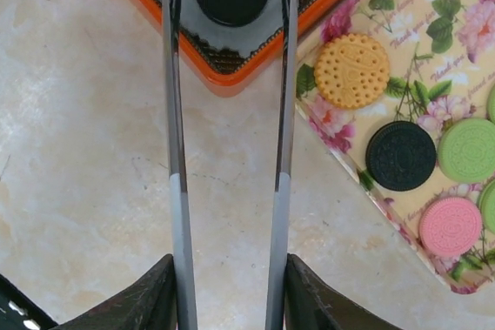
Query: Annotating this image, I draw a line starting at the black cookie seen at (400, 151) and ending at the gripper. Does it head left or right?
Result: left
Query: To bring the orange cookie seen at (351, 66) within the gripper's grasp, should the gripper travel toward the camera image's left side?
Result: no
